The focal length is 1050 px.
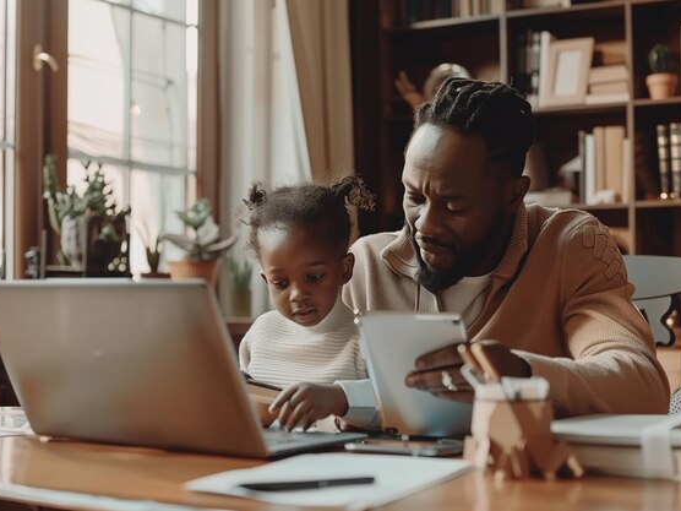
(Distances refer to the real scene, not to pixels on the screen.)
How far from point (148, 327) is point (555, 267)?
0.74 metres

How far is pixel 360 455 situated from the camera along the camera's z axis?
1098mm

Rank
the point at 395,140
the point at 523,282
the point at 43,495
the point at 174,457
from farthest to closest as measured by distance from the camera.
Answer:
the point at 395,140 → the point at 523,282 → the point at 174,457 → the point at 43,495

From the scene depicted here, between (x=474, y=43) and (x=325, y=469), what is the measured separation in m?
3.19

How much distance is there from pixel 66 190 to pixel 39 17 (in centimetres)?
48

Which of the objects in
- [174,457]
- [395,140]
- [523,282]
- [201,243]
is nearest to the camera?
[174,457]

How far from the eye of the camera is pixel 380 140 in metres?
3.94

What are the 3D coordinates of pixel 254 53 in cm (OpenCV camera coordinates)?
(-28, -66, 345)

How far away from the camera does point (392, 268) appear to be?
1694 mm

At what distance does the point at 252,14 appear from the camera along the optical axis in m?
3.45

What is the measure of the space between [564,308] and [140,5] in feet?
6.95

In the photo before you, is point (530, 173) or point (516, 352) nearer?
point (516, 352)

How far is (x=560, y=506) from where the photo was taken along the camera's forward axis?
854mm

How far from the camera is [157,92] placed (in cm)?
333

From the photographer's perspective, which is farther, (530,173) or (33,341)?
(530,173)

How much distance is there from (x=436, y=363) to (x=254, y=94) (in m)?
2.49

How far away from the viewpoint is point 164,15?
11.0ft

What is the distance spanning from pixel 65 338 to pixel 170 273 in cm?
192

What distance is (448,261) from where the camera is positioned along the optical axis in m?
1.56

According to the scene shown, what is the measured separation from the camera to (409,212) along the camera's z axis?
5.14 feet

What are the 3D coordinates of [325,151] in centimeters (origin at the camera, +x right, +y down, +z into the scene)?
(-5, -35, 357)

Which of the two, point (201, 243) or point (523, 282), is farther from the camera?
point (201, 243)

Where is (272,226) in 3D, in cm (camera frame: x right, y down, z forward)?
(-10, -4, 153)
